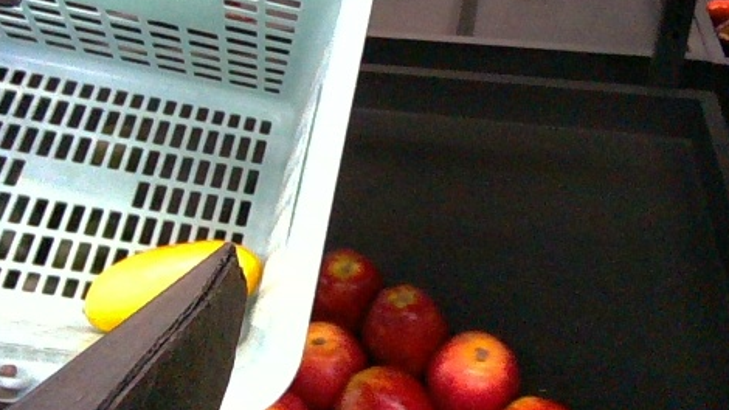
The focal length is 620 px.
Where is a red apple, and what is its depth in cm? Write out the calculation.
Pixel: (402, 328)
Opposite edges: (369, 307), (437, 350)
Span in the image = sqrt((437 - 369)^2 + (350 - 307)^2) = 80 px
Physical span ≈ 7.0 cm
Depth = focal length * physical span / span in the image = 620 * 7.0 / 80 = 54.2 cm
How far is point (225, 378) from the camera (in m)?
0.09
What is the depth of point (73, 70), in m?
0.52
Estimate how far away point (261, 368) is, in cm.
27.8
